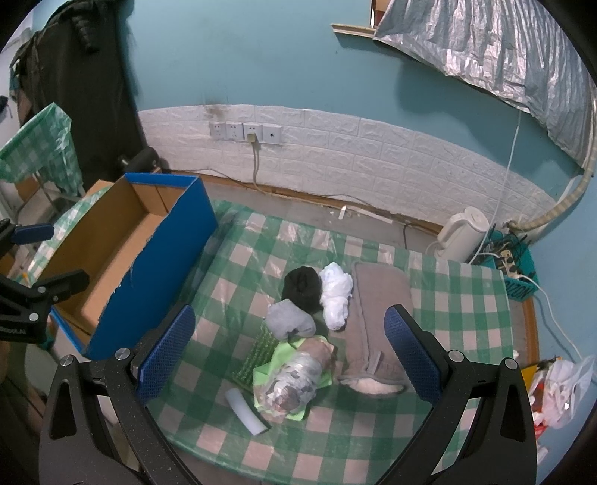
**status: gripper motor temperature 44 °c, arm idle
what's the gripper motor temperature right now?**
the gripper motor is at 44 °c.

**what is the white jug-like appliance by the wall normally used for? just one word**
boiling

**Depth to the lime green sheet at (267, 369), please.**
256 millimeters

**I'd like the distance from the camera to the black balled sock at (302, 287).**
305 millimeters

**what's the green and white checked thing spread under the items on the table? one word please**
tablecloth

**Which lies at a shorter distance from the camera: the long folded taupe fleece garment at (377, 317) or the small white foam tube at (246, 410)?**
The small white foam tube

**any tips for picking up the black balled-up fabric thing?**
pinch it gently around the middle

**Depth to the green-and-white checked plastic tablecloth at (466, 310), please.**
305 millimeters

